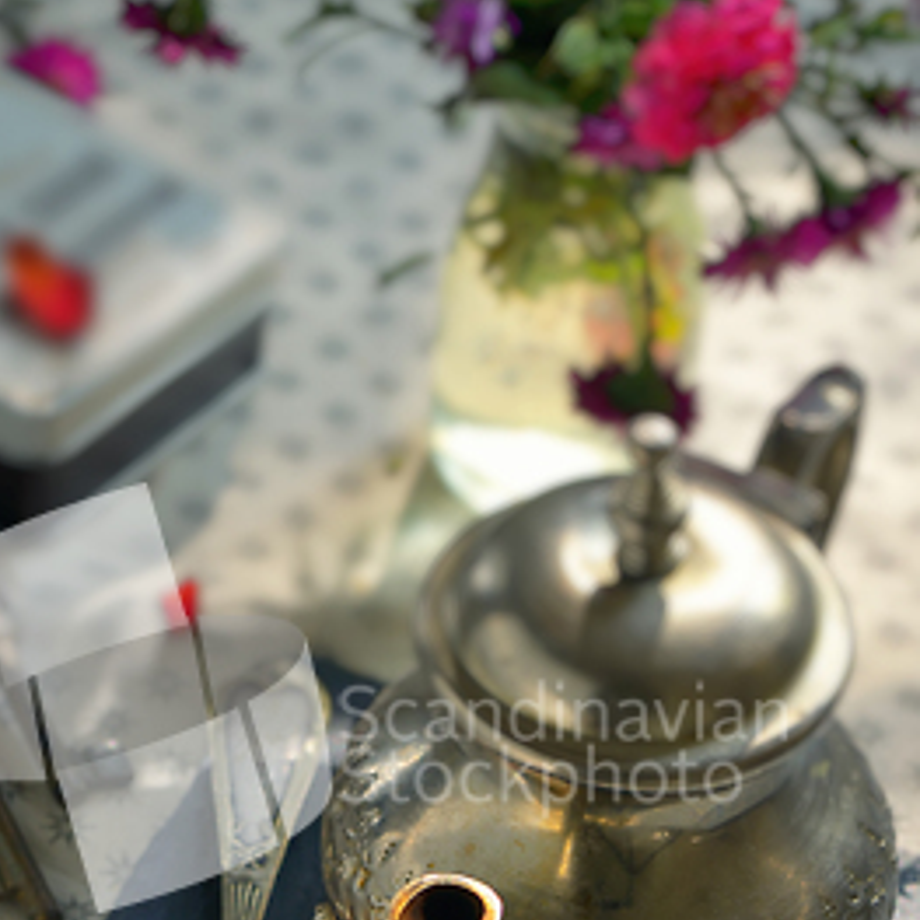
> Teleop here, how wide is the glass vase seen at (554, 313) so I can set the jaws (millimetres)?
52 millimetres.
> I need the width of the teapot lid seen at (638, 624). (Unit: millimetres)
67 millimetres.
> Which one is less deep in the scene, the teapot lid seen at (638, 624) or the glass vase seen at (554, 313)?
The teapot lid.
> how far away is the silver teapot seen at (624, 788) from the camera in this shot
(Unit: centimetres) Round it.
41 centimetres.
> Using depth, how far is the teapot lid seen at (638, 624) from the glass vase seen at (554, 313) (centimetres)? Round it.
14 centimetres.
